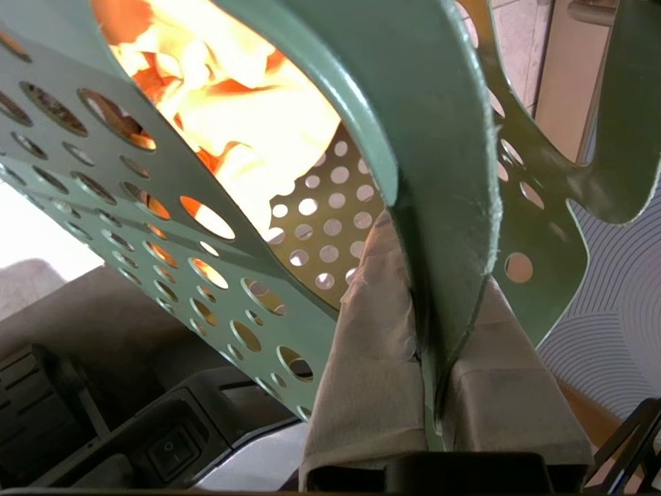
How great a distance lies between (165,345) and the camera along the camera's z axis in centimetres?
58.5

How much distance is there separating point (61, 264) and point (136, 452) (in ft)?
0.790

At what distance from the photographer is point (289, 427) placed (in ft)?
1.204

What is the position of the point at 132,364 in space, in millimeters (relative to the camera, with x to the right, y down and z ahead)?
(-233, 138, 569)

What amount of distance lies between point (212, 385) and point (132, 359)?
228mm

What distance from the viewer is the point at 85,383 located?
1.470ft

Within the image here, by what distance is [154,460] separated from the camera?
0.355 m

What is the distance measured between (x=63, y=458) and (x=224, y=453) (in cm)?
15.4

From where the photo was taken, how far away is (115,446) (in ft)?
1.197

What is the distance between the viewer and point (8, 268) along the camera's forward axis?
482 mm

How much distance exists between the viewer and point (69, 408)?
410mm

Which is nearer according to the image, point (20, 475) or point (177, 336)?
point (20, 475)

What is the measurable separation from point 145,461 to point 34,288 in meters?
0.247

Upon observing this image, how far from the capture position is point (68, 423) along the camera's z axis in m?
0.401

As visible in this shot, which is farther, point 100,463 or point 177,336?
point 177,336

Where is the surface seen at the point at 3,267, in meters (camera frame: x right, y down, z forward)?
(-0.316, 0.019, 0.479)

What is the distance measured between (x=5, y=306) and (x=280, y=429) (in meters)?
0.319

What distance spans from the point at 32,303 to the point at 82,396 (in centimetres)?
13.2

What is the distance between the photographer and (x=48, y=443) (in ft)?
1.298

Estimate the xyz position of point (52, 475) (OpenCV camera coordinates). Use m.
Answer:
(-0.211, 0.173, 0.369)
